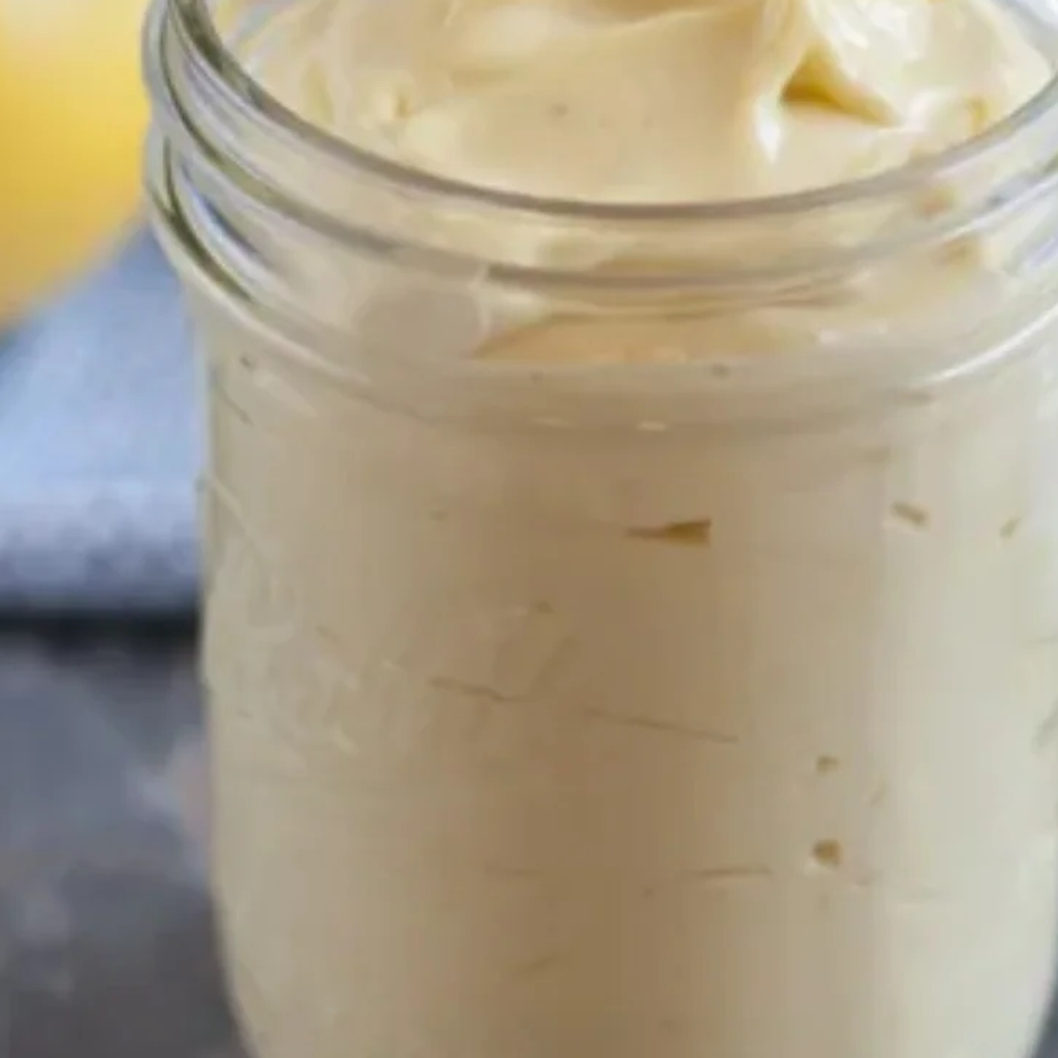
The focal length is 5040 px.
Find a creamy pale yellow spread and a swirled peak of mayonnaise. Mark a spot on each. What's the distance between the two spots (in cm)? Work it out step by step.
Creamy pale yellow spread: pixel (652, 600), depth ≈ 34.5 cm
Swirled peak of mayonnaise: pixel (652, 31), depth ≈ 34.9 cm
Gap across the image ≈ 3.9 cm
Depth gap = 34.9 − 34.5 = 0.4 cm
Total distance = √(gap across the image² + depth gap²) = √(3.9² + 0.4²) = 3.9 cm
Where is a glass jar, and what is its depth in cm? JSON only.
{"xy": [648, 568], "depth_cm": 34.4}
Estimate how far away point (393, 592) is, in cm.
35.3
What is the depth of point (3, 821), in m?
0.436
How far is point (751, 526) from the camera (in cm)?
34.3
